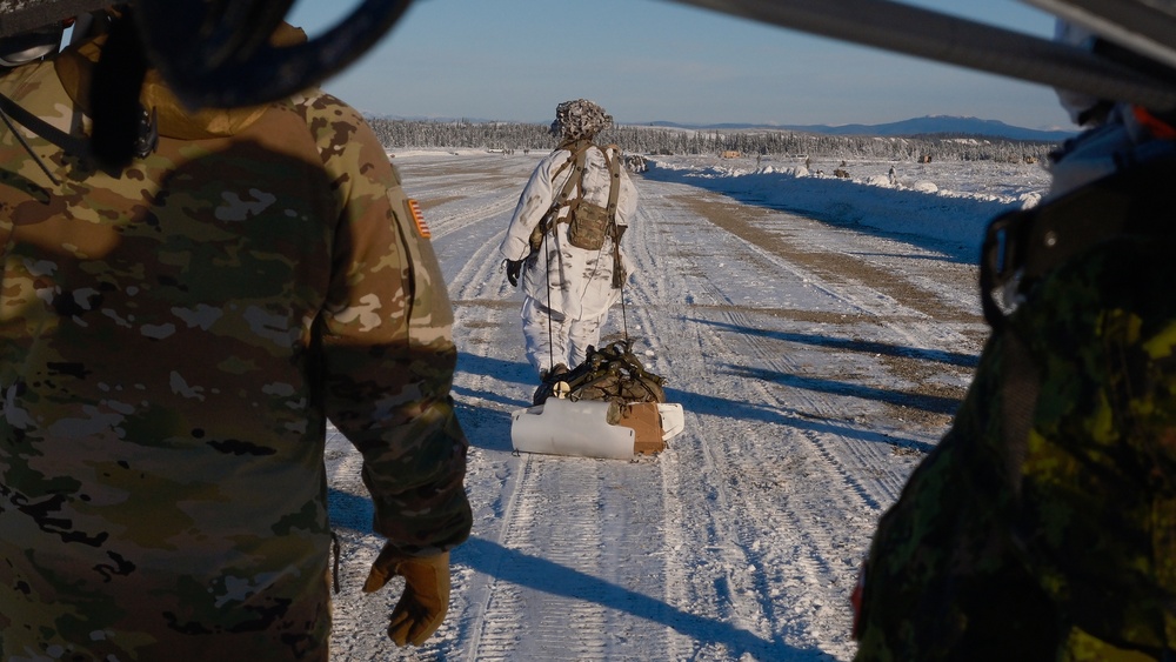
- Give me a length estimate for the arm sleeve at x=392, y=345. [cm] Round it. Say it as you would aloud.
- fifty-nine centimetres
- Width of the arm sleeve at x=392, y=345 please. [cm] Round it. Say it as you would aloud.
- seventeen centimetres
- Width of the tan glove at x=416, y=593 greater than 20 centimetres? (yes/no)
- no
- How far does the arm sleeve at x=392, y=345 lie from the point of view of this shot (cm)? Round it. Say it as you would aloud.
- two hundred two centimetres
